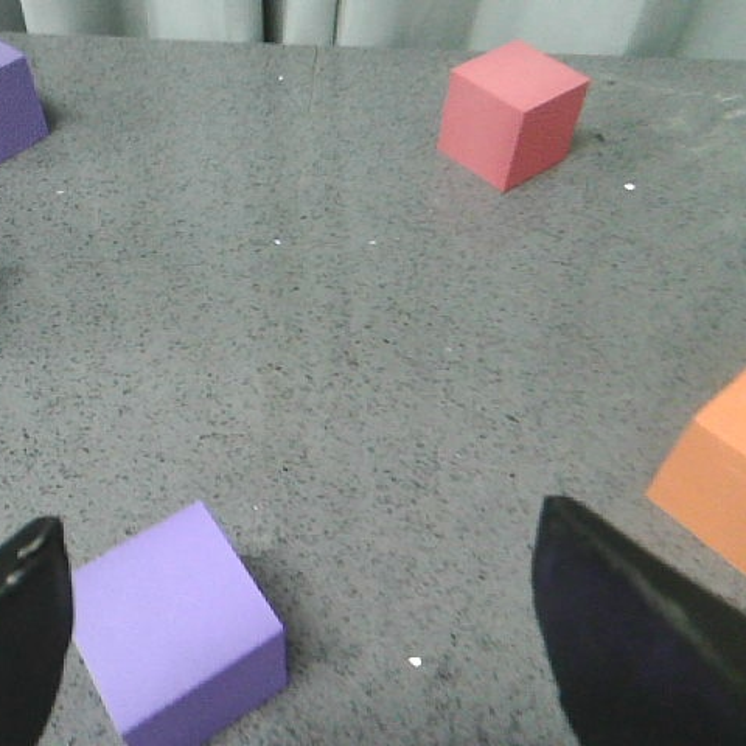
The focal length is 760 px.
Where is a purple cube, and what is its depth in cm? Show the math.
Location: (177, 628)
Edge pixels: (95, 683), (258, 586)
Span in pixels = √((258 − 95)² + (683 − 586)²) = 190 px
Actual span ≈ 6.0 cm
Distance from the camera = focal length × actual span ÷ span in pixels = 760 × 6.0 ÷ 190 = 24.0 cm
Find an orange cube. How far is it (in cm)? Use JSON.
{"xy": [734, 468], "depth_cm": 30.6}
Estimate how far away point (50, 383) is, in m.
0.400
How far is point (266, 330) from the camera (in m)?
0.424
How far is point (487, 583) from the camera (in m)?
0.331
